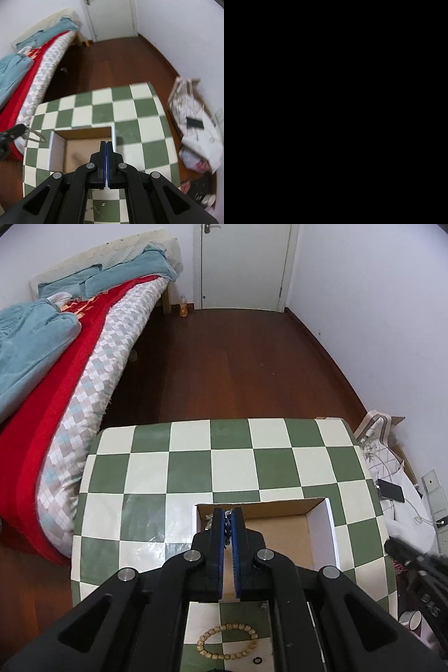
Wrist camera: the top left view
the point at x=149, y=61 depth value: 119.2 cm
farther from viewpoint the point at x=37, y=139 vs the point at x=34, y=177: the point at x=37, y=139
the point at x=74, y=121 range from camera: 35.3 cm
